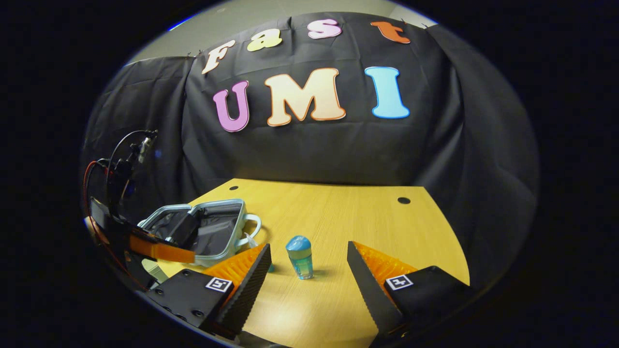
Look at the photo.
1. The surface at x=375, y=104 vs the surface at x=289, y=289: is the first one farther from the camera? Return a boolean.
True
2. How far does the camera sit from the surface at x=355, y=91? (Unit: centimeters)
58.7
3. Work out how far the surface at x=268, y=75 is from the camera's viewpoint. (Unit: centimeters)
63.0
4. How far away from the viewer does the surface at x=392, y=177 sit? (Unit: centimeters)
68.3
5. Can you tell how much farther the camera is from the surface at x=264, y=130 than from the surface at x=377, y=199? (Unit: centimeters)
13.7
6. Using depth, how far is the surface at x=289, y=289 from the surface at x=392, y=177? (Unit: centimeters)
68.1
